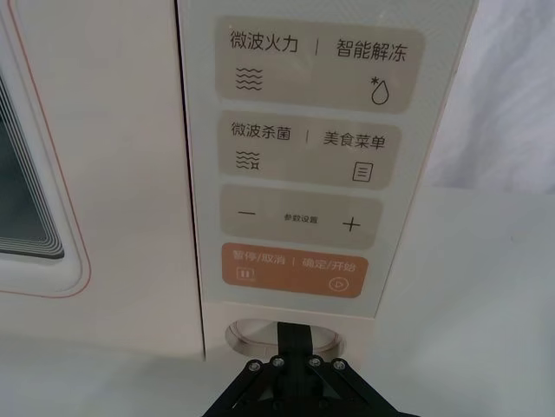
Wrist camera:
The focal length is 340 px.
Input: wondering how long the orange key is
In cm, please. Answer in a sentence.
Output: The real-world length of the orange key comes to approximately 5.8 centimeters.
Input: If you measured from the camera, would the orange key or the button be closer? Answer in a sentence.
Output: When the orange key and the button are compared by distance to the camera, the closer is the orange key.
